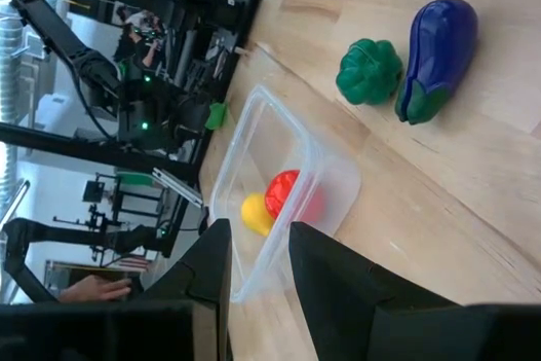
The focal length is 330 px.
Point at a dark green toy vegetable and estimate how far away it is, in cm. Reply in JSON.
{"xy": [371, 63], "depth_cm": 24.1}
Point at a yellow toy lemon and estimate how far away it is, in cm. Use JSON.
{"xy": [259, 221], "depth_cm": 36.9}
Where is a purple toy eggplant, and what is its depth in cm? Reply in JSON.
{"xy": [443, 30], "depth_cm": 19.3}
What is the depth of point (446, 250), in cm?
19.7
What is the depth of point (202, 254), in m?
0.08
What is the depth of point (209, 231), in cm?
9.5
